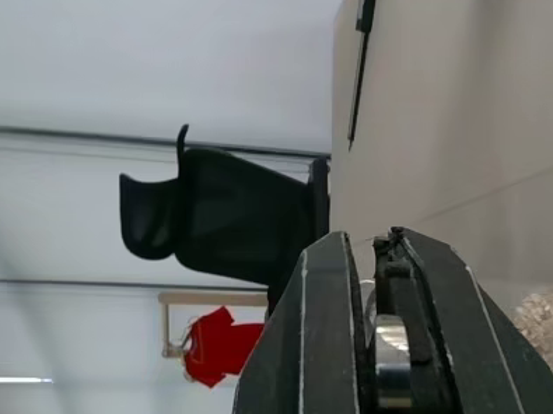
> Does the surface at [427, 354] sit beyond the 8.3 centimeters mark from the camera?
no
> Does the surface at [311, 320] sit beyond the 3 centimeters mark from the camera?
yes
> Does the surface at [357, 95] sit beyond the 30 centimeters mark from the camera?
yes
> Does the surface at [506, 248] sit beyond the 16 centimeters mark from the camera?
yes
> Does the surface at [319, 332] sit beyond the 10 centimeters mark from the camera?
no
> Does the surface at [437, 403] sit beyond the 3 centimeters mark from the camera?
yes
